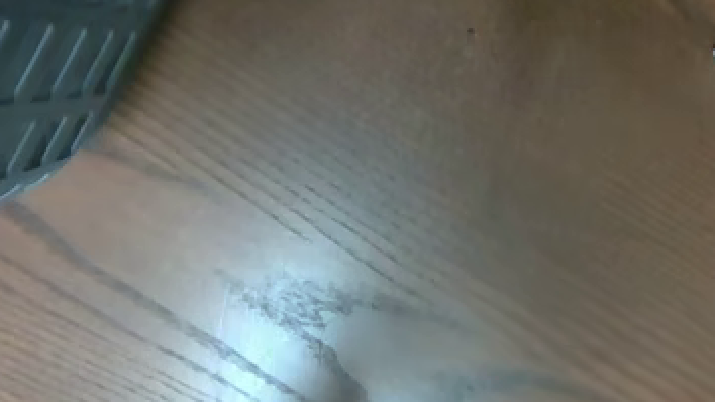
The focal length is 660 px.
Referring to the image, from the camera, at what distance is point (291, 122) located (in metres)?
0.327

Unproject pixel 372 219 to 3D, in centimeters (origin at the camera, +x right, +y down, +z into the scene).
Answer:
(0.9, 0.9, 32.9)

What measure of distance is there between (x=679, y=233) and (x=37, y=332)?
0.331 metres

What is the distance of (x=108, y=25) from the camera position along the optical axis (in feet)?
0.888

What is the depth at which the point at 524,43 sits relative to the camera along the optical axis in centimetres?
30.7

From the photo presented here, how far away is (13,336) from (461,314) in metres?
0.230

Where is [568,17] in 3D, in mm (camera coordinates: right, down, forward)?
(99, -86, 302)

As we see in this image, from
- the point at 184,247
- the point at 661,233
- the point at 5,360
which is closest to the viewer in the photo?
the point at 661,233

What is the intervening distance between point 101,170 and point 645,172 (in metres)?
0.265

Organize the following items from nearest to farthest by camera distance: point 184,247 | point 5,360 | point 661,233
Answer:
point 661,233 → point 184,247 → point 5,360

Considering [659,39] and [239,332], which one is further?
[239,332]

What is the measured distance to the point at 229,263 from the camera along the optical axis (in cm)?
34.2

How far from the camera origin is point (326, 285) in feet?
1.106

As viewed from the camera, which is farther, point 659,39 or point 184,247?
point 184,247

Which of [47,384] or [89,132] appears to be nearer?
[89,132]

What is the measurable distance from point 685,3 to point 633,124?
0.198 ft

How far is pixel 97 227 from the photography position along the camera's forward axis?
34.8cm

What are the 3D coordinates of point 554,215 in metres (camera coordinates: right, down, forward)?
(0.098, 0.007, 0.316)

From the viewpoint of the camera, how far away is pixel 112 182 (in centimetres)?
34.4

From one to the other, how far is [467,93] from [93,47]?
0.511ft

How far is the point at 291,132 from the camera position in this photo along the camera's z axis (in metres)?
0.328

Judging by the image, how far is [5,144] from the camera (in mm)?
249

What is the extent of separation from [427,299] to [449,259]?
24 millimetres
